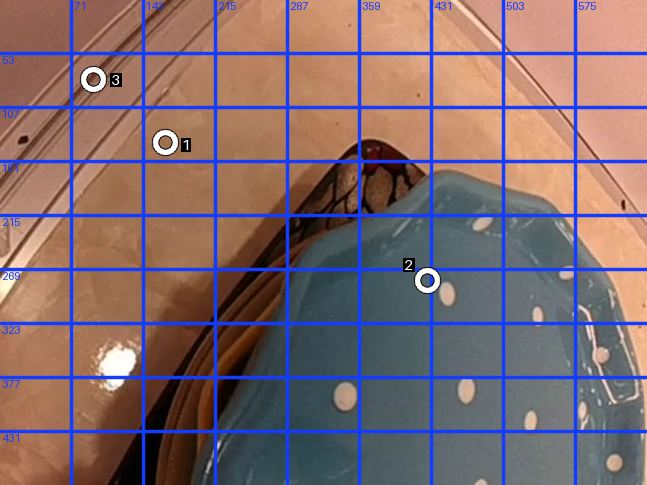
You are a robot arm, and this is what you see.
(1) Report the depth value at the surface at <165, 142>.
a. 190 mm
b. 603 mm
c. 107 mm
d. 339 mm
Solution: a
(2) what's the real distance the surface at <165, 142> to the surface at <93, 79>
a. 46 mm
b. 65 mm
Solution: b
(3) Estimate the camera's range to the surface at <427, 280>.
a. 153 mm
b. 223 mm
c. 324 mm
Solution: a
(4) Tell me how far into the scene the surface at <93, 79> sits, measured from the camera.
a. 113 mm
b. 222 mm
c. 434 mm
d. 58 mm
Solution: b
